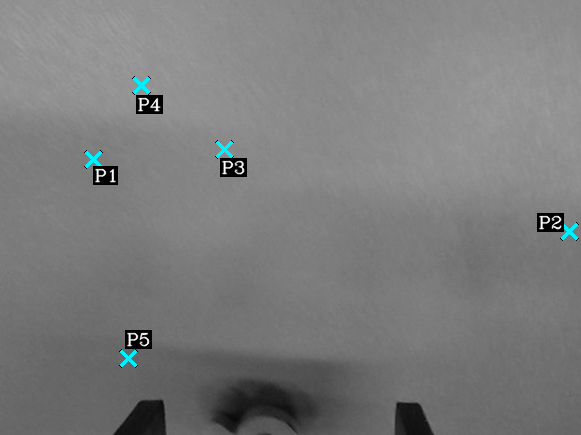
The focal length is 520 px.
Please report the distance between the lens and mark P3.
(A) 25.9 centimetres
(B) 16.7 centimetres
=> B
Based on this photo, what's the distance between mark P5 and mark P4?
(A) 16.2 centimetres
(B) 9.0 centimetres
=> B
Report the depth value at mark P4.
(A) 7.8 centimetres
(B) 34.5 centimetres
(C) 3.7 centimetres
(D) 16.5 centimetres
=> D
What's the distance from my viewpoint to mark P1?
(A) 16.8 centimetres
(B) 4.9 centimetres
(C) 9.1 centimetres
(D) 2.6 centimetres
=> A
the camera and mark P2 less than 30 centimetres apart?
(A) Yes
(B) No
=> A
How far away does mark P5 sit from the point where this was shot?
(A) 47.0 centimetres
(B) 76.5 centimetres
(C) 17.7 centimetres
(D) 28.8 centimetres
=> C
